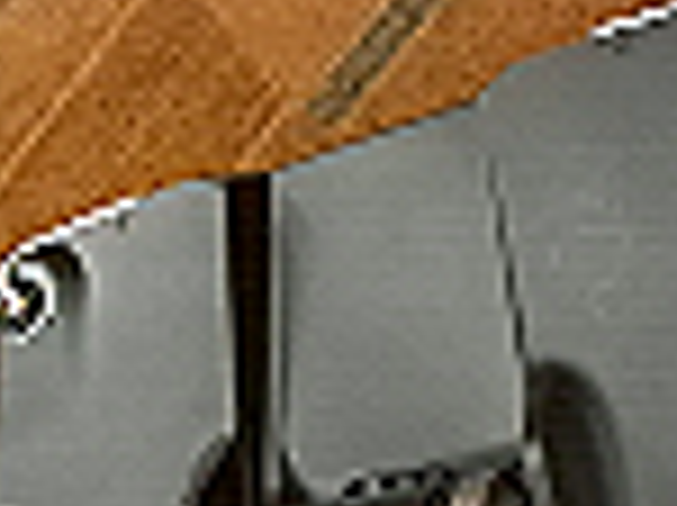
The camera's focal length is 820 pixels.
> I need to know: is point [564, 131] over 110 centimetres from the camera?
No
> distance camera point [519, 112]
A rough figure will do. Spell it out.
Forty-seven centimetres
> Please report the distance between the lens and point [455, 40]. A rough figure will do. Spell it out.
Seventy-seven centimetres
